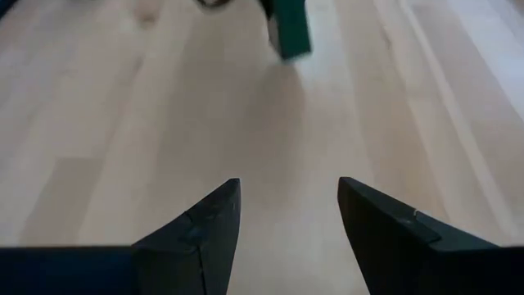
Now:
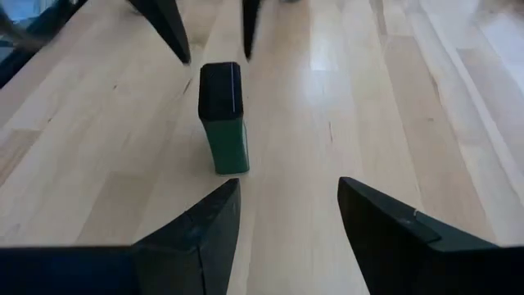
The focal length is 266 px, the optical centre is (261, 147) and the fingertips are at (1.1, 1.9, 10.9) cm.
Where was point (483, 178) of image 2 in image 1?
[432, 133]
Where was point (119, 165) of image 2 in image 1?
[68, 149]
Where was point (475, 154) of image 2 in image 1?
[423, 106]
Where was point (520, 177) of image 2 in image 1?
[468, 131]
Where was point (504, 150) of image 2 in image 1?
[452, 99]
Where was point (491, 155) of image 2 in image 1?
[439, 105]
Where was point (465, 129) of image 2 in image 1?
[415, 82]
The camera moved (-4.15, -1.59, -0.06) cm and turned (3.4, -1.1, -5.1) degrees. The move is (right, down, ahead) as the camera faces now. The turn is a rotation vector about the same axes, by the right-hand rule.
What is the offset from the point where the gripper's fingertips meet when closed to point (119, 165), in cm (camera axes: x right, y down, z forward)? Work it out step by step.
In image 1: (68, 149)
Lens distortion: small
Corrected for the turn = (68, 149) rotated by (-3.4, 1.1, 5.1) degrees = (76, 148)
Disparity in x = 76 - 119 = -43 px
Pixels from centre = 76 - 261 = -185 px
Depth = (focal length * move right - pixels from centre * move ahead) / disparity = (266 * (-4.15) - (-185) * (-0.06)) / (-43) = (-1103.9 - 11.1) / (-43) = -1115 / (-43) = 25.9 cm
Right of the camera = (x - centre x) * depth / focal length = (119 - 261) * 25.9 / 266 = -13.8 cm
Down from the camera = (y - centre y) * depth / focal length = (165 - 147) * 25.9 / 266 = 1.8 cm
From the fingertips = (right, down, depth) - fingertips = (-13.8, 1.8, 25.9) - (1.1, 1.9, 10.9) = (-14.9, -0.1, 15.0) cm
Would closing now pinch that exact spot? no
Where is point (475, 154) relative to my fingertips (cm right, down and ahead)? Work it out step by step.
In image 1: (423, 106)
Lens distortion: small
Corrected for the turn = (423, 106) rotated by (-3.4, 1.1, 5.1) degrees = (431, 136)
Disparity in x = 431 - 475 = -44 px
Pixels from centre = 431 - 261 = 170 px
Depth = (focal length * move right - pixels from centre * move ahead) / disparity = (266 * (-4.15) - 170 * (-0.06)) / (-44) = (-1103.9 - (-10.2)) / (-44) = -1093.7 / (-44) = 24.9 cm
Right of the camera ~ 20.3 cm
Down from the camera ~ 0.6 cm
From the fingertips = (right, down, depth) - fingertips = (20.3, 0.6, 24.9) - (1.1, 1.9, 10.9) = (19.2, -1.3, 14.0) cm
Would closing now pinch that exact spot? no
